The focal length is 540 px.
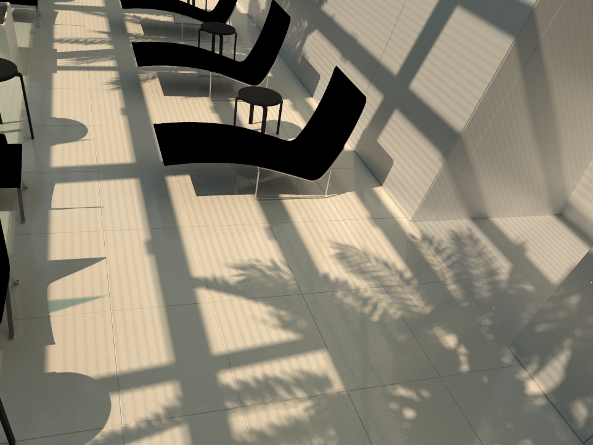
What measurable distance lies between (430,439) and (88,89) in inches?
257

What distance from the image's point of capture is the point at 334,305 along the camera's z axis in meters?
4.75

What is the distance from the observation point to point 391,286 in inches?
201

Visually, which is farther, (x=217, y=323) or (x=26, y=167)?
(x=26, y=167)

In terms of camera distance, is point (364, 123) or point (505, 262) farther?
point (364, 123)

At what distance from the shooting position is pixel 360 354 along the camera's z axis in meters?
4.28

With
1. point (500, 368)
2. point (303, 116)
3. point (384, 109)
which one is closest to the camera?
point (500, 368)

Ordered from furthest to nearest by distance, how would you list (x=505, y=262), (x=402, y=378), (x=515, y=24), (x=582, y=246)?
(x=582, y=246) → (x=505, y=262) → (x=515, y=24) → (x=402, y=378)

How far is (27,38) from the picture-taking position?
904 centimetres

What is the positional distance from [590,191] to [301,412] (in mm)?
4669

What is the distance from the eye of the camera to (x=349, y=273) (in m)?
5.17

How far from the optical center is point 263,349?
4.16 metres

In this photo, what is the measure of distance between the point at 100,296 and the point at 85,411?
1.18 metres

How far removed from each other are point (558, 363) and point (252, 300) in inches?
100

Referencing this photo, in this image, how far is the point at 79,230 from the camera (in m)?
5.10

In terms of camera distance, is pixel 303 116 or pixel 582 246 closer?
pixel 582 246

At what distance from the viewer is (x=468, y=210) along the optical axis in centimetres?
633

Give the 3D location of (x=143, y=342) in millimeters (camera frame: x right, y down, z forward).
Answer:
(-1182, 914, 4037)

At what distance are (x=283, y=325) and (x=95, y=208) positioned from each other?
2361 mm

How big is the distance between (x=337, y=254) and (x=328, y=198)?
1090mm

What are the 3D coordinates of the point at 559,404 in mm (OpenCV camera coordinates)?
(2074, 1414, 4074)

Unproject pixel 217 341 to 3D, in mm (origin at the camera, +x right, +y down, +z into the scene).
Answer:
(-628, 935, 4159)

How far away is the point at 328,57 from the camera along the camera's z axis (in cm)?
855
